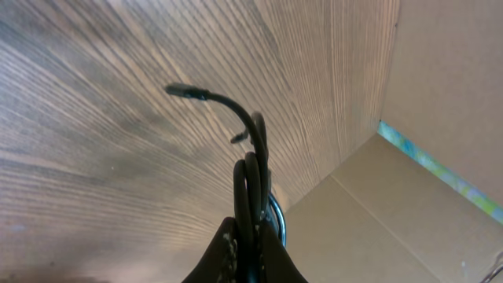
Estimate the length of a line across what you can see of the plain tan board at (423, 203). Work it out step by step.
True span: about 20.7 cm
Endpoints: (398, 238), (440, 181)
Span in pixels = sqrt((440 - 398)^2 + (238 - 181)^2) = 71 px
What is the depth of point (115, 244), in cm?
41.5
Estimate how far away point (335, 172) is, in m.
0.844
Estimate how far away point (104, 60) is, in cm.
23.0
